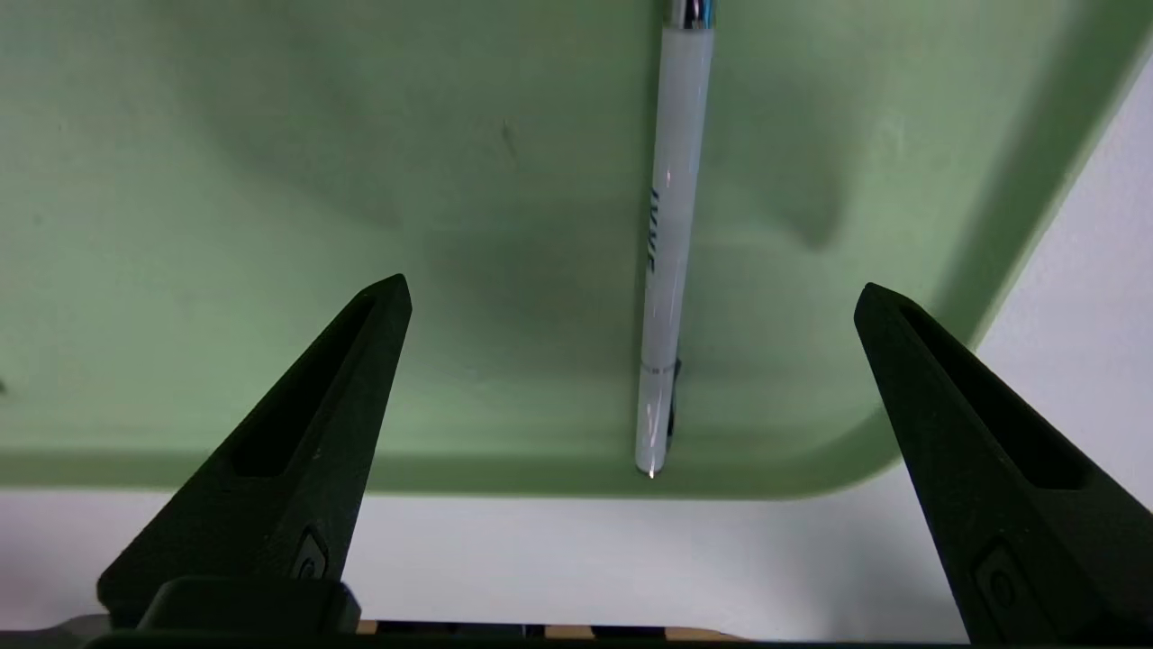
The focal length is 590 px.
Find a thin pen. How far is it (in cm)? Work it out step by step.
Pixel: (665, 269)
Edge pixels: (647, 236), (690, 239)
Size in pixels = √((690 − 647)² + (239 − 236)²) = 43 px
Actual size ≈ 1.0 cm
Distance from the camera = focal length × actual size ÷ size in pixels = 590 × 1.0 ÷ 43 = 13.7 cm
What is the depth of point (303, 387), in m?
0.084
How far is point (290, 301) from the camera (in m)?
0.152
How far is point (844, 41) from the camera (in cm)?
10.7
